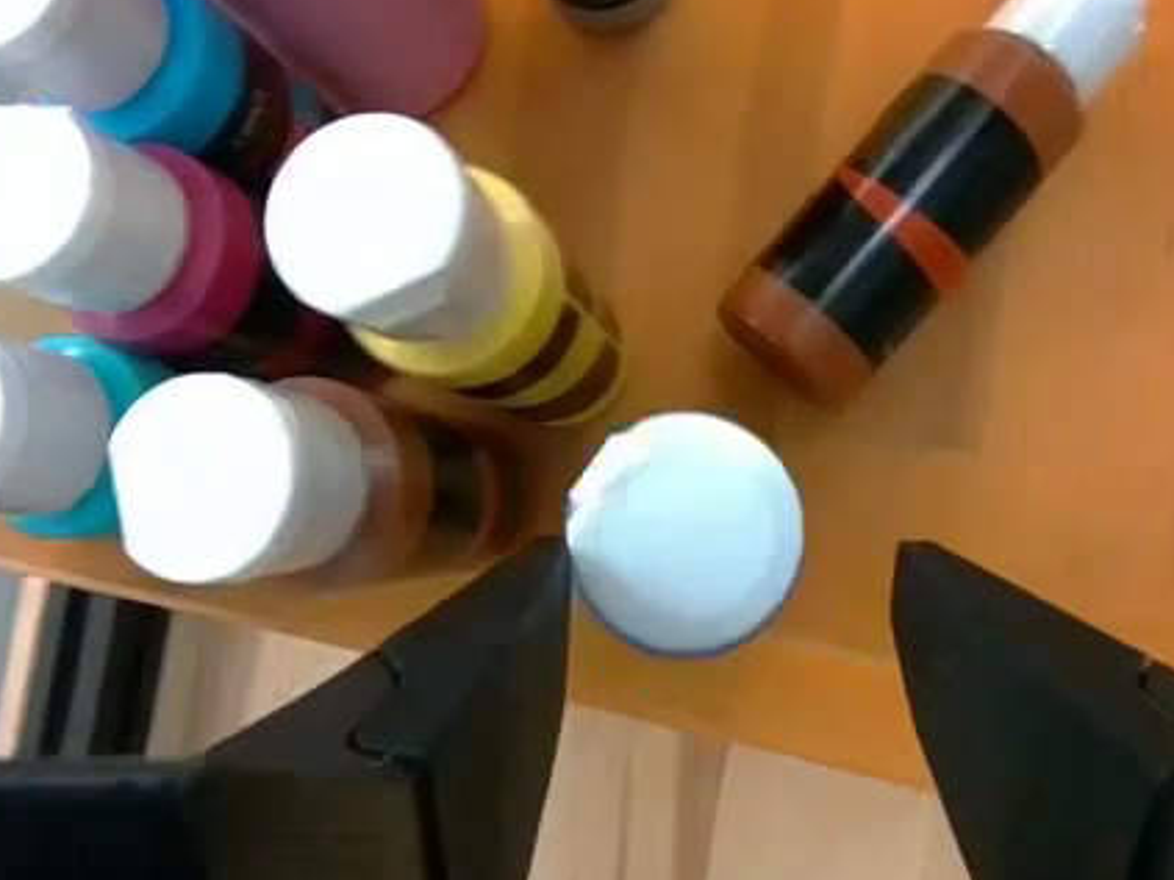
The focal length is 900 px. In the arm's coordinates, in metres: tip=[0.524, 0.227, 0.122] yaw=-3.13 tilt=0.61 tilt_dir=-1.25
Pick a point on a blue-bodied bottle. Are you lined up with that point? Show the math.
Blue-bodied bottle: pixel (686, 531)
Where the gripper would land if lowered straight down: (738, 597)
Gap right in the picture ≈ -0.004 m
Gap up in the picture ≈ 0.006 m
Picture right, in the arm's axes = (cos(yaw), sin(yaw)) = (cos(-3.13), sin(-3.13)) = (-1.000, -0.012)
Picture up, in the arm's axes = (-sin(yaw), cos(yaw)) = (0.012, -1.000)
Move = gap right * picture right + gap up * picture up = -0.004 * (-1.000, -0.012) + 0.006 * (0.012, -1.000) = (0.004, -0.006) m
Target = tip + move = (0.524, 0.227) + (0.004, -0.006) = (0.528, 0.221) m
Distance to move = sqrt(0.004^2 + (-0.006)^2) = 0.007 m
Lined up (within 0.02 m)? 0.007 < 0.02, so yes
